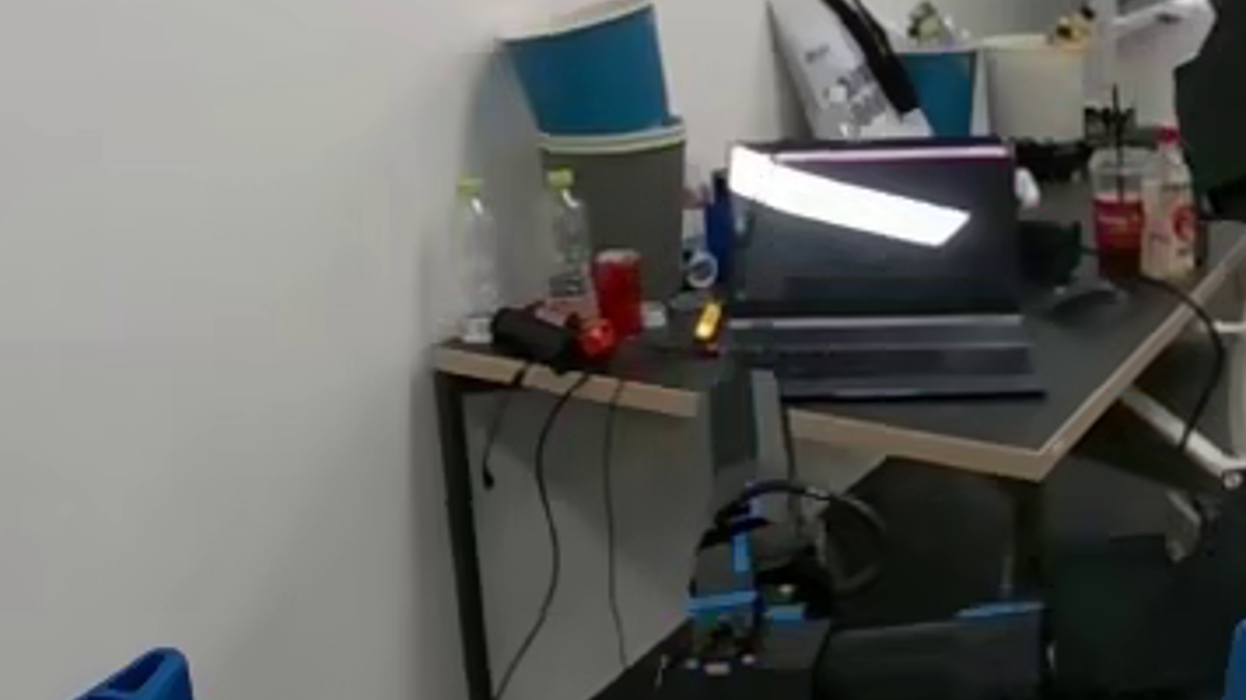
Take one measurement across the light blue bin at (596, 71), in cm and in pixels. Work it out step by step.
True size ≈ 17.8 cm
Edge pixels: (522, 81), (660, 61)
Size in the image = sqrt((660 - 522)^2 + (81 - 61)^2) = 139 px
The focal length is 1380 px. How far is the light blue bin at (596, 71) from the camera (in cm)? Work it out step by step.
Distance from the camera = focal length * true size / size in the image = 1380 * 17.8 / 139 = 176.7 cm
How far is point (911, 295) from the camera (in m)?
1.677
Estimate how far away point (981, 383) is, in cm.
148.9
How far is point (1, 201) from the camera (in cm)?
124.1
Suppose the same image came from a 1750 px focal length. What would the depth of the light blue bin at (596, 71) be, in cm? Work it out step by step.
Distance from the camera = focal length * true size / size in the image = 1750 * 17.8 / 139 = 224.1 cm
